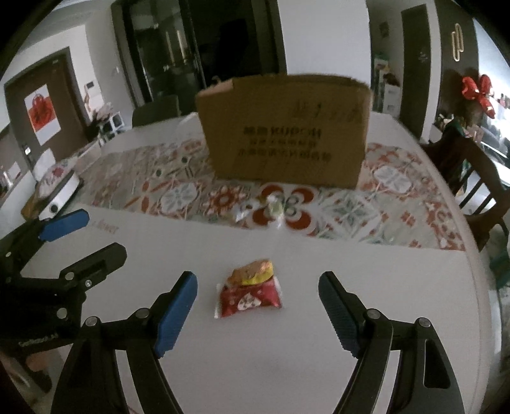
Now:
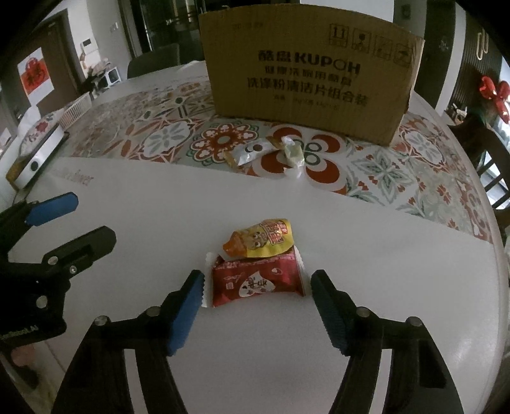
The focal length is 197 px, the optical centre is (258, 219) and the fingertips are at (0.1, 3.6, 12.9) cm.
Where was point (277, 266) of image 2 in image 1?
[261, 289]
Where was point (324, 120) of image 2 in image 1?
[300, 175]
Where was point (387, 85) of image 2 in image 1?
[345, 141]
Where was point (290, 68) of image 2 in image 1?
[268, 140]
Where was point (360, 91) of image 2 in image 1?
[324, 150]
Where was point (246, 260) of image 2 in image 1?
[242, 286]
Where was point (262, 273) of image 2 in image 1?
[251, 293]
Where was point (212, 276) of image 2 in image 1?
[221, 298]
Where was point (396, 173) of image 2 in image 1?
[360, 211]
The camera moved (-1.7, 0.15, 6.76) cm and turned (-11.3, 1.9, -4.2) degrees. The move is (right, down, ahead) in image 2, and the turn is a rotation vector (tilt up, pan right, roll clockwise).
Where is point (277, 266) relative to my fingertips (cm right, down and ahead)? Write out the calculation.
Match in image 1: (261, 289)
Lens distortion: small
With the camera's turn undone = (261, 289) rotated by (11.3, -1.9, 4.2) degrees = (251, 247)
Parallax in x = 251 − 277 = -26 px
Pixels from centre = 251 − 258 = -7 px
Depth = (focal length × move right − pixels from centre × move ahead) ÷ parallax = (197 × (-1.7) − (-7) × 6.76) ÷ (-26) = (-334.9 − (-47.32)) ÷ (-26) = -287.58 ÷ (-26) = 11.1 cm
Right of the camera = (x − centre x) × depth ÷ focal length = (277 − 258) × 11.1 ÷ 197 = 1.1 cm
Down from the camera = (y − centre y) × depth ÷ focal length = (266 − 219) × 11.1 ÷ 197 = 2.6 cm
Offset = (right, down, depth) − fingertips = (1.1, 2.6, 11.1) − (0.1, 3.6, 12.9) = (1.0, -1.0, -1.8) cm
Is that point where the fingertips would close? maybe
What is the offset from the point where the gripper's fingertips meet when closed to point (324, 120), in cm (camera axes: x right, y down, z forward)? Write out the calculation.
Match in image 1: (300, 175)
Lens distortion: too large to triangulate
Depth by eye ≈ 19.5 cm
Right of the camera ≈ 7.6 cm
Down from the camera ≈ -11.3 cm
Offset = (right, down, depth) − fingertips = (7.6, -11.3, 19.5) − (0.1, 3.6, 12.9) = (7.5, -14.9, 6.6) cm
Is that point where the fingertips would close? no
